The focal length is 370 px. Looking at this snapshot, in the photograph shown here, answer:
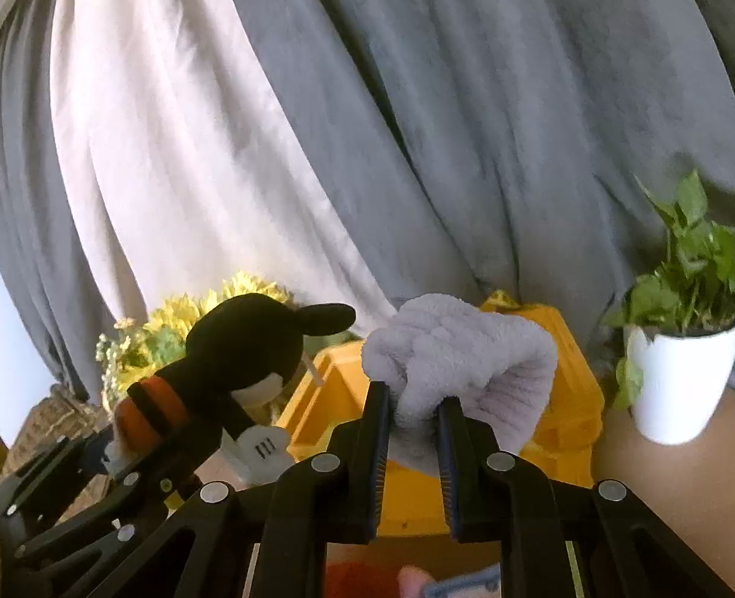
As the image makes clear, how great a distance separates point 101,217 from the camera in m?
0.525

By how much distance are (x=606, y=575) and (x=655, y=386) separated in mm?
324

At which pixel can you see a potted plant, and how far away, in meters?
(683, 389), 0.242 meters

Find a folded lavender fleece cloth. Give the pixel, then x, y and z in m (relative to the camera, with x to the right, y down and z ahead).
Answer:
(465,360), at (0.028, 0.018, 0.102)

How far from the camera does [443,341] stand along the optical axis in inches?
4.25

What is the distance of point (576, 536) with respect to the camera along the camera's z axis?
55 mm

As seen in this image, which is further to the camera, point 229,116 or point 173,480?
point 229,116

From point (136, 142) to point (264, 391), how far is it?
19.06 inches

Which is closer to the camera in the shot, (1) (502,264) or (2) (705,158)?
(2) (705,158)

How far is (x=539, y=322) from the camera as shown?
0.377 metres

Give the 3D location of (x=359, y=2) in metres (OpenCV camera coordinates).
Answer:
(-0.019, -0.318, 0.303)

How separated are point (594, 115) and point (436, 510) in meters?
0.466

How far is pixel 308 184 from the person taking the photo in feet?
1.625

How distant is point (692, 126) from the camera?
22.5 centimetres

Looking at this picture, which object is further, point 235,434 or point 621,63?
point 621,63

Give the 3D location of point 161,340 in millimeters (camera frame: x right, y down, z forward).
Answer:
(-226, 46, 357)

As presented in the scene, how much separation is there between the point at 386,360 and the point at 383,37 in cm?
35.7

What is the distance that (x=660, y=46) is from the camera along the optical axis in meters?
0.204

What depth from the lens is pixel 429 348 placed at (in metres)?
0.107
